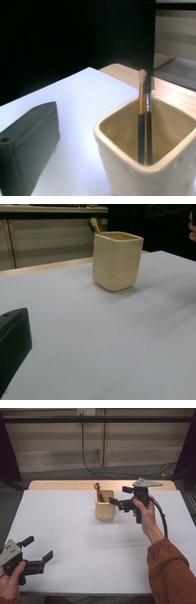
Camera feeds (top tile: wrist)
- more distant: the cup near (158, 181) or the surface at (44, 146): the cup near (158, 181)
- further back: the surface at (171, 142) or the surface at (5, 121): the surface at (5, 121)
- farther from camera (the surface at (153, 186) vs the surface at (182, 31)): the surface at (182, 31)
- depth gap the surface at (170, 70) vs the surface at (182, 84): 248 millimetres
- straight-line distance the cup near (158, 181) to the surface at (170, 70): 1862 millimetres
- estimated 3D distance, the surface at (44, 146) to the surface at (171, 142): 161 millimetres
